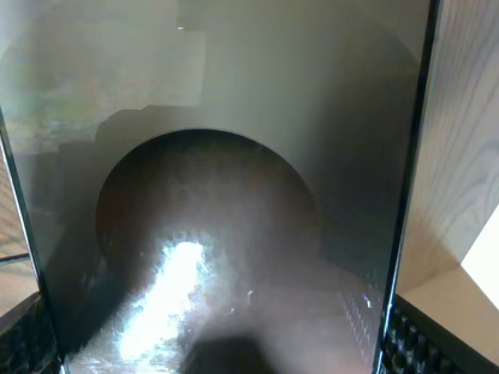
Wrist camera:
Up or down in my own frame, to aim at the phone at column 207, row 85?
Up in the wrist-cam view.
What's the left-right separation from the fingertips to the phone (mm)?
It comes to 3 mm to the left.
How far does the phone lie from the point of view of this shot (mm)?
Looks like 71 mm.
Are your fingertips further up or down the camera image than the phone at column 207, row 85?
The fingertips are further down in the camera image.
